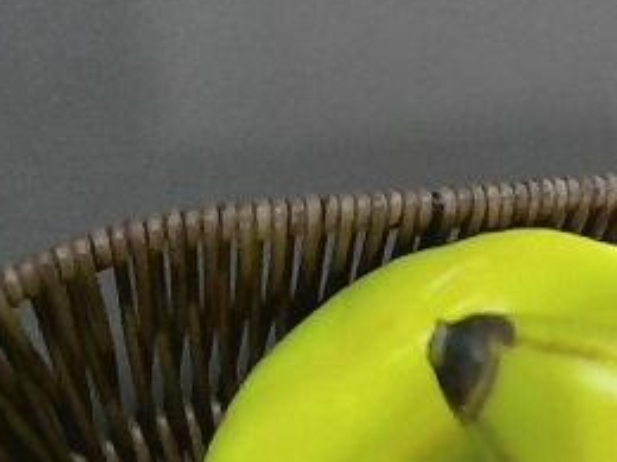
Okay, how far behind the point at <584, 285> does the point at <247, 79> sit?
Answer:
The extra depth of the point at <247, 79> over the point at <584, 285> is 2.7 inches.
Of the point at <115, 451> and the point at <295, 10>, which one is farther from the camera?
Answer:
Out of the point at <295, 10> and the point at <115, 451>, the one further from the camera is the point at <295, 10>.
How far is the point at <115, 451> located from the point at <584, 285>?
Answer:
The point at <115, 451> and the point at <584, 285> are 3.8 inches apart.
The point at <425, 280> — depth?
Answer:
The z-distance from the camera to the point at <425, 280> is 7.1 inches.
depth from camera for the point at <169, 100>
Answer:
The point at <169, 100> has a depth from the camera of 9.4 inches.
Say the depth of the point at <390, 17>.
Answer:
From the lens, the point at <390, 17> is about 10.2 inches away.
How far do you reckon the point at <295, 10> is from the point at <247, 79>?
Answer:
The straight-line distance between the point at <295, 10> and the point at <247, 79> is 0.8 inches.
